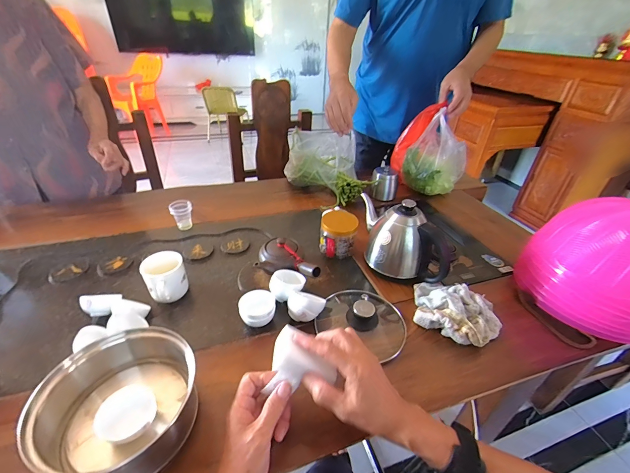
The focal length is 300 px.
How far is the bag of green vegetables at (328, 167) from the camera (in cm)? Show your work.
Edges: (288, 181), (373, 181)
Physical size ≈ 26.7 cm
Size in pixels = 373 - 288 = 85 px
Distance = focal length * physical size / size in pixels = 300 * 26.7 / 85 = 94.2 cm
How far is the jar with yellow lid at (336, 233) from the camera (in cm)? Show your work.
Edges: (338, 207), (338, 258)
Physical size ≈ 12.2 cm
Size in pixels = 258 - 207 = 51 px
Distance = focal length * physical size / size in pixels = 300 * 12.2 / 51 = 71.8 cm
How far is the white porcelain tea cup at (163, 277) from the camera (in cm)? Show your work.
Edges: (163, 250), (163, 303)
Physical size ≈ 10.1 cm
Size in pixels = 303 - 250 = 53 px
Distance = focal length * physical size / size in pixels = 300 * 10.1 / 53 = 57.2 cm
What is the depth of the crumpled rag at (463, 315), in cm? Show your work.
Edges: (413, 288), (502, 328)
Physical size ≈ 18.0 cm
Size in pixels = sqrt((502 - 413)^2 + (328 - 288)^2) = 98 px
Distance = focal length * physical size / size in pixels = 300 * 18.0 / 98 = 55.1 cm
